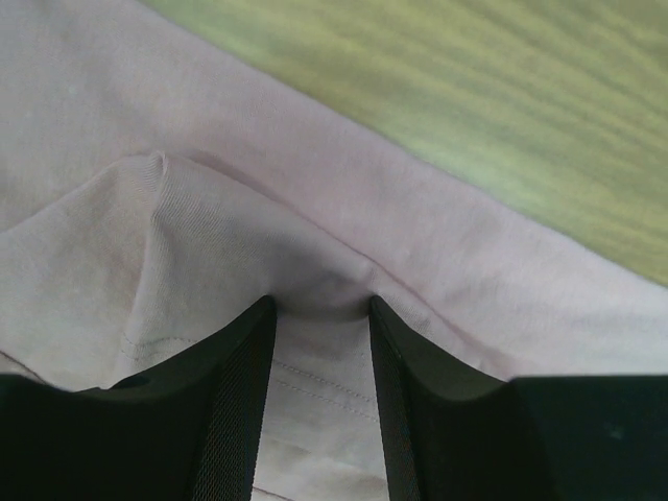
**Pixel [294, 370] and pixel [251, 113]: which is further from the camera? Answer in a sentence.**
It's pixel [294, 370].

**checking depth order, pixel [214, 348] or pixel [258, 260] nearer the camera? Tell me briefly.**
Pixel [214, 348], by the look of it.

**Please tell me the depth of pixel [317, 204] as seen from the camera. Tell me briefly.**
About 0.146 m.

**what depth is pixel [138, 193] at
Tell me briefly.**
0.136 m, roughly.

**Give me the range from the camera to pixel [112, 163]. Answer in a sentence.**
It's roughly 0.132 m from the lens.

**Based on this photo, what's the distance between pixel [251, 113] and pixel [294, 370]? Answer in a sentence.**
That's roughly 0.097 m.

